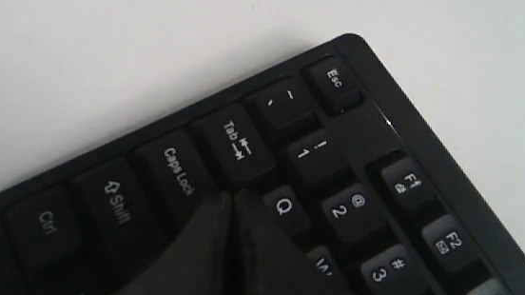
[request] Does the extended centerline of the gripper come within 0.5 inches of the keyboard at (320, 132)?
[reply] no
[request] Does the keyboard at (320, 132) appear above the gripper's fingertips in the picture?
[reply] yes
